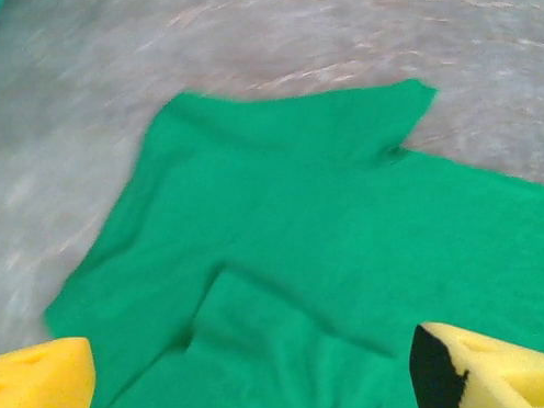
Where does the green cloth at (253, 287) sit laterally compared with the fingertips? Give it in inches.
0.1in to the right
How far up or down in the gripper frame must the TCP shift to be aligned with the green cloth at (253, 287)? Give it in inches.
5.0in down
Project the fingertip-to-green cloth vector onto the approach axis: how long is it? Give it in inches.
7.0in
